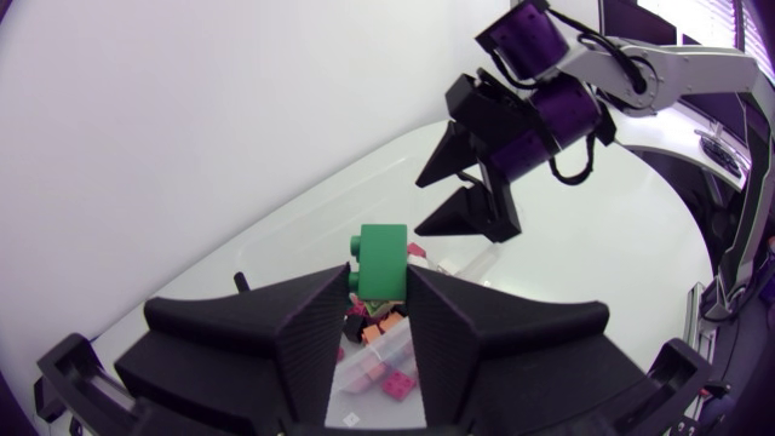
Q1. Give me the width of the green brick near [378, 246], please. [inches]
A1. 0.7 inches

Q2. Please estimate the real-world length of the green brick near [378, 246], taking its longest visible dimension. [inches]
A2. 1.1 inches

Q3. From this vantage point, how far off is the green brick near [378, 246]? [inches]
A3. 4.0 inches

